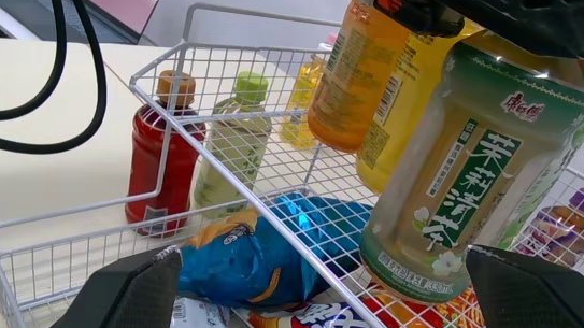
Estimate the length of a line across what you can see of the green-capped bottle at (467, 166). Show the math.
Real span ≈ 4.9 cm
Edges: (412, 139), (525, 194)
Span in pixels = √((525 - 412)² + (194 - 139)²) = 126 px
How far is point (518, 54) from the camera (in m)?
0.139
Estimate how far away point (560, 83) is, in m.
0.135
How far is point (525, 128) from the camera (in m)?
0.144
